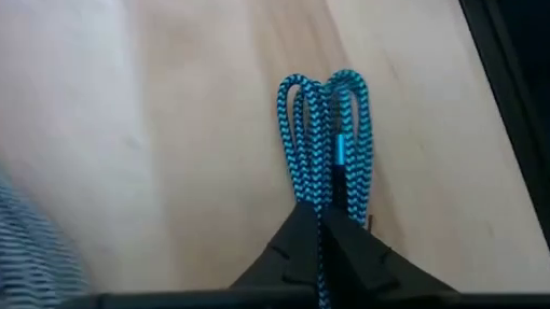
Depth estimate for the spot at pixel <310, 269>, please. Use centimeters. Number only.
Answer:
6.6
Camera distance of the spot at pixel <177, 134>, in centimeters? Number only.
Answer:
11.4
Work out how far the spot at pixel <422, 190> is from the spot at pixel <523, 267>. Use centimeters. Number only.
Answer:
5.1
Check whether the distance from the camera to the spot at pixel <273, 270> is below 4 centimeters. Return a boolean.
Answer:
False
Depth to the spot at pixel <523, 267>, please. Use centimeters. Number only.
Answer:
12.9
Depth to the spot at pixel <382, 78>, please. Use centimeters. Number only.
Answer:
13.4
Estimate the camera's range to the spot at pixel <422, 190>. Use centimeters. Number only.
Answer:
12.7
